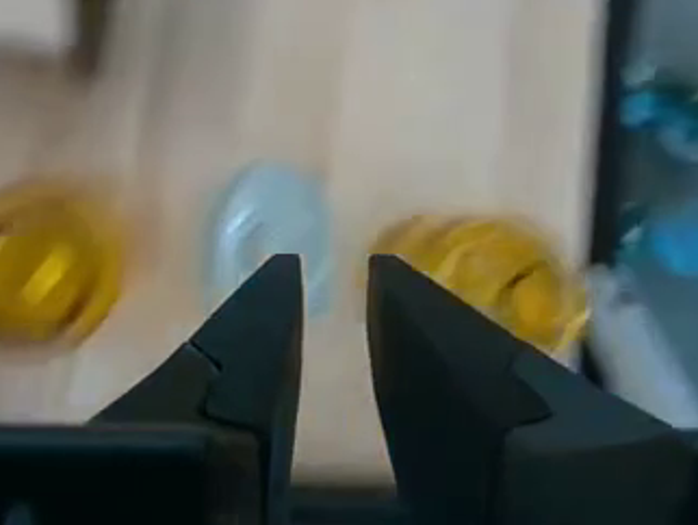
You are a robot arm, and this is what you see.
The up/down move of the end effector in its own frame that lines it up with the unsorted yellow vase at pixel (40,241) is 8 cm down.
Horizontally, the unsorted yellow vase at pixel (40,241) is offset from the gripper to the left.
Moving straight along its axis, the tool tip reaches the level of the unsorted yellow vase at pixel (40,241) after 17 cm.
